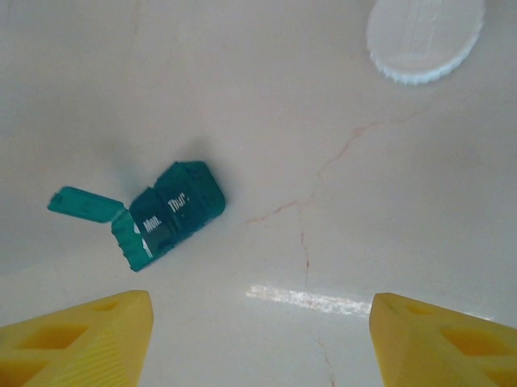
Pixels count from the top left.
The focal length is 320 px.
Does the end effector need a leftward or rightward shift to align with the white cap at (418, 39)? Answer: right
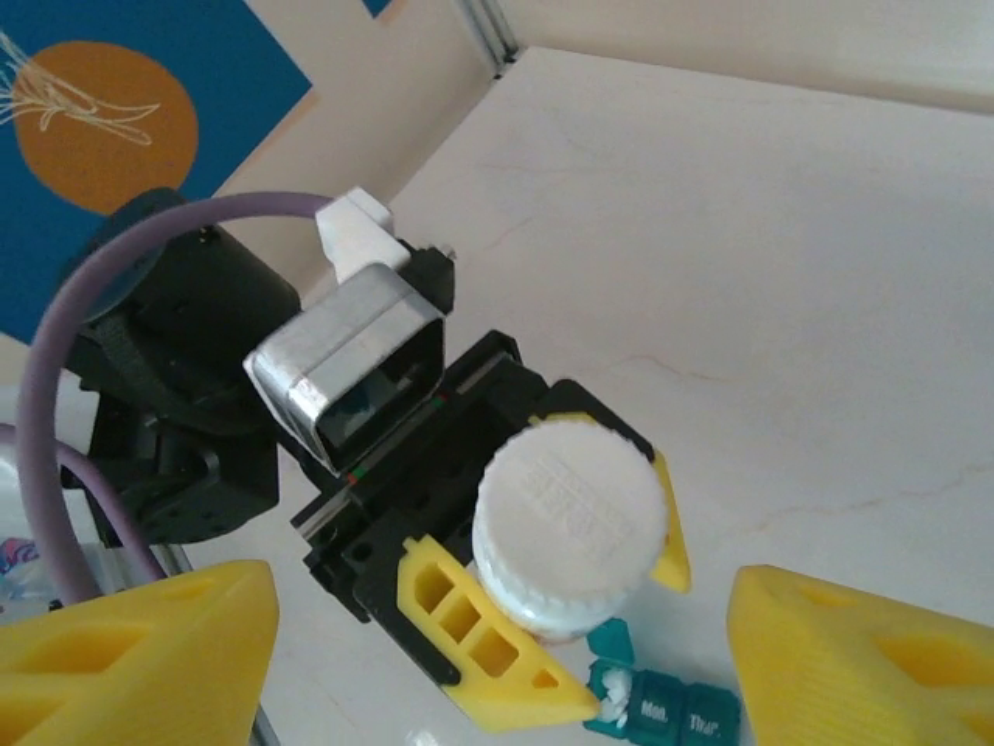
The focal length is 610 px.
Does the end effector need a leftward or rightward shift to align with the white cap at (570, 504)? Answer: right
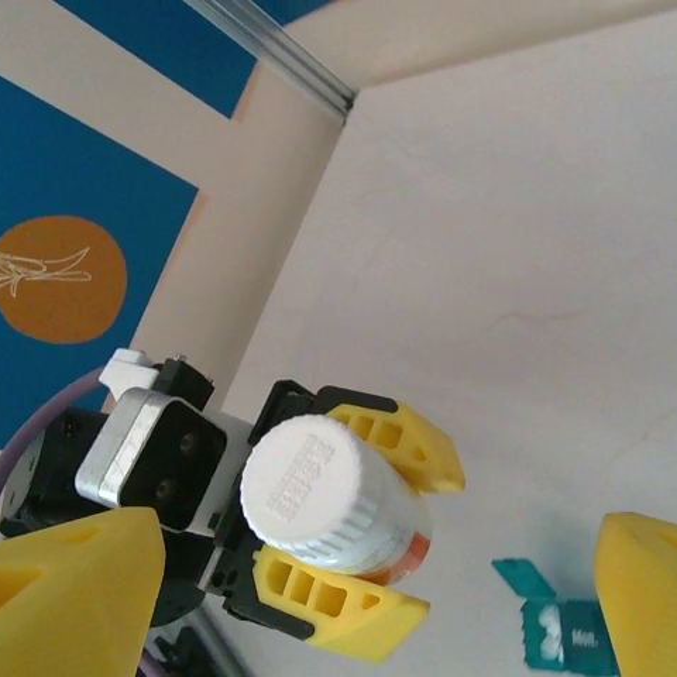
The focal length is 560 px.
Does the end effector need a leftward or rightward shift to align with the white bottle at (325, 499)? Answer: left
